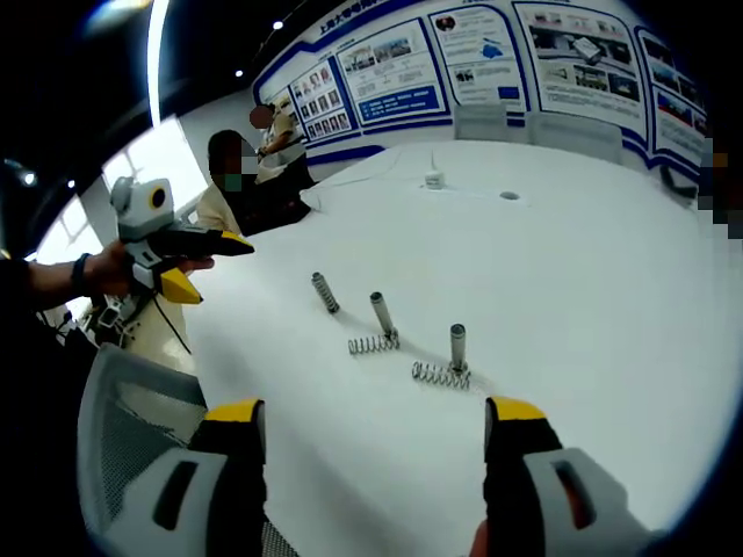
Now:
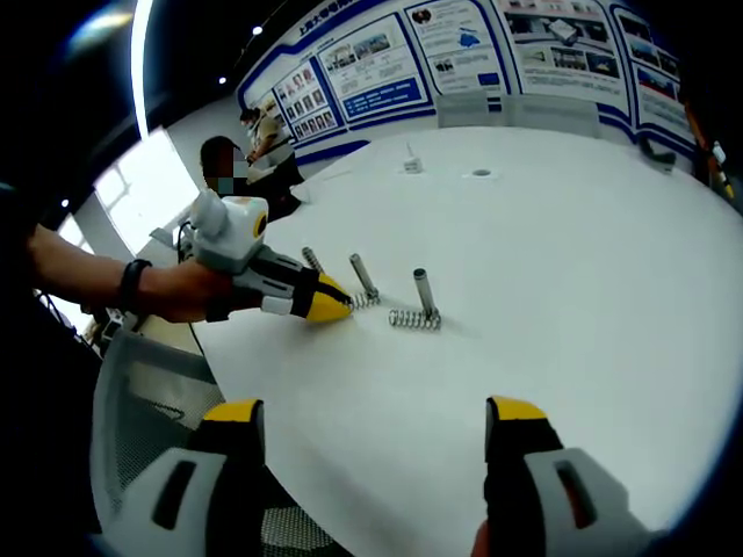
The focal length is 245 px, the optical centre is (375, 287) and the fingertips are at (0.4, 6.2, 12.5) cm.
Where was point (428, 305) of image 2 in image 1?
[459, 361]
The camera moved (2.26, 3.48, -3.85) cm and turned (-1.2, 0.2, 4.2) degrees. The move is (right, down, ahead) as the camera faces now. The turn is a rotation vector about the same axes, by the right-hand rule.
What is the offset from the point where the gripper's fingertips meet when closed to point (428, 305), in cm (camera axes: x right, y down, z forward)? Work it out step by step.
Same point in image 1: (459, 361)
Lens distortion: too large to triangulate
Estimated depth ~ 22.9 cm
Right of the camera = (x - centre x) * depth / focal length = (428 - 375) * 22.9 / 245 = 5.0 cm
Down from the camera = (y - centre y) * depth / focal length = (305 - 287) * 22.9 / 245 = 1.7 cm
Offset = (right, down, depth) - fingertips = (5.0, 1.7, 22.9) - (0.4, 6.2, 12.5) = (4.6, -4.5, 10.4) cm
Between the fingers? no
